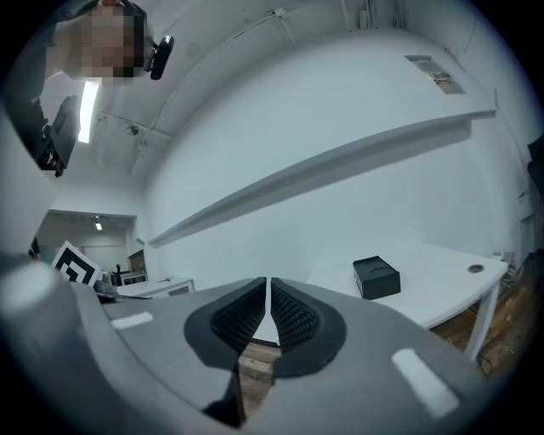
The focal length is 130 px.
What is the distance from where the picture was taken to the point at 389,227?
2.154 feet

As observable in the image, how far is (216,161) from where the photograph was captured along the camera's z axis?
3.854 feet

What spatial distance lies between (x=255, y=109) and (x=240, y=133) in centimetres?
28.9

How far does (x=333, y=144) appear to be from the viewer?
700mm

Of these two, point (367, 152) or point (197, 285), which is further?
point (197, 285)

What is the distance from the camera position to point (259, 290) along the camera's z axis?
96mm

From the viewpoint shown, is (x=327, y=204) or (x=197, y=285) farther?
(x=197, y=285)

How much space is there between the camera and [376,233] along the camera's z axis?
69.7 cm

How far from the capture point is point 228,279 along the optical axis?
1224 millimetres

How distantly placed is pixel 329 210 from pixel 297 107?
0.841m

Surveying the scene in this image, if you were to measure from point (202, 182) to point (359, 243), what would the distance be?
1507 millimetres

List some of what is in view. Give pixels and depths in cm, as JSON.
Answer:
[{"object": "black box", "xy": [376, 278], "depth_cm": 34.8}]

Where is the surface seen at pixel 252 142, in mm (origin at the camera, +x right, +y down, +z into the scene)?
(-153, -621, 989)

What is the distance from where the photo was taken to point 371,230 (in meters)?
0.712

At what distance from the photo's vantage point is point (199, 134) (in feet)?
4.593

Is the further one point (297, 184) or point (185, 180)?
point (185, 180)

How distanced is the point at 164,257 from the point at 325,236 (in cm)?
280.9

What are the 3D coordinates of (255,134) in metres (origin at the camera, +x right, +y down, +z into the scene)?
(-0.125, -0.689, 0.978)
